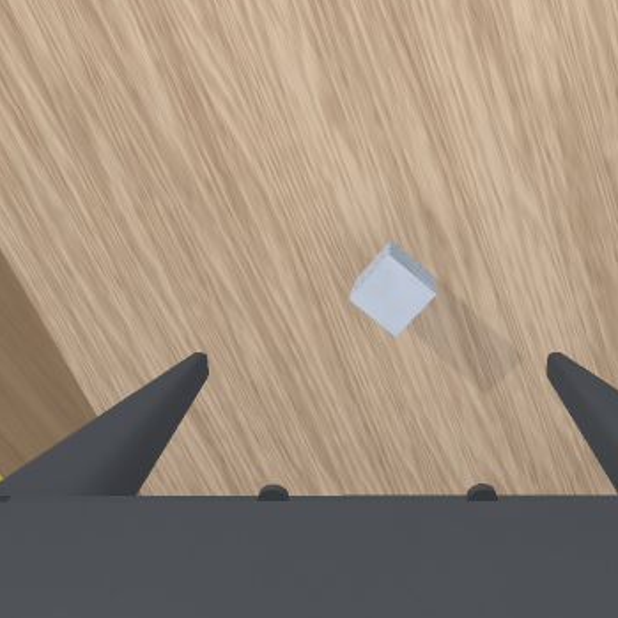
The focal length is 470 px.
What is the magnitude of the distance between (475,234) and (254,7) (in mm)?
149

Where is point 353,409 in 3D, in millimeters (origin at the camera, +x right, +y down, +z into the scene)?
(27, 56, 272)

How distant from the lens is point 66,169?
0.830ft

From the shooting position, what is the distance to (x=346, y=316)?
0.251 meters

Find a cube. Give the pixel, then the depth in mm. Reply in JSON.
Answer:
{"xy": [393, 289], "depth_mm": 211}

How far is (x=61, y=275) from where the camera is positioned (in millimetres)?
277

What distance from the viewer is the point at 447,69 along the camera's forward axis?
196 millimetres

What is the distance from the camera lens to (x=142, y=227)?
25.6 centimetres

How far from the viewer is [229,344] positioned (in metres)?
0.272

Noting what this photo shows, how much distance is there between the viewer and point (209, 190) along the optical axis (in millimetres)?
241

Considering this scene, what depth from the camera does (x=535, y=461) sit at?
0.855 ft

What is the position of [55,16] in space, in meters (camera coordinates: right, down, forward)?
(-0.119, -0.139, 0.225)
